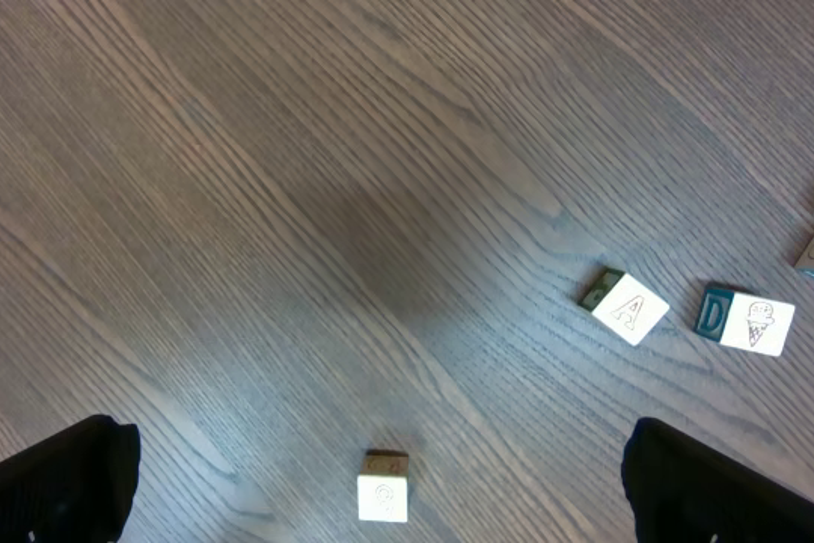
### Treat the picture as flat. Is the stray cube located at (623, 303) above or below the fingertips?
above

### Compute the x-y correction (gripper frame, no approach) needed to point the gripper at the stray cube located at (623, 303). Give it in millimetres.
right: 146 mm, down: 63 mm

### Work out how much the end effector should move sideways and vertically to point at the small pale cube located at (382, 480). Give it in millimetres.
right: 13 mm, down: 176 mm

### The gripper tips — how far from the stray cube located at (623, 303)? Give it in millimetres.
around 229 mm

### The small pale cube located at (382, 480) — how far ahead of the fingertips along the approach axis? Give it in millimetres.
around 144 mm

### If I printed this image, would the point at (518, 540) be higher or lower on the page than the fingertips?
lower

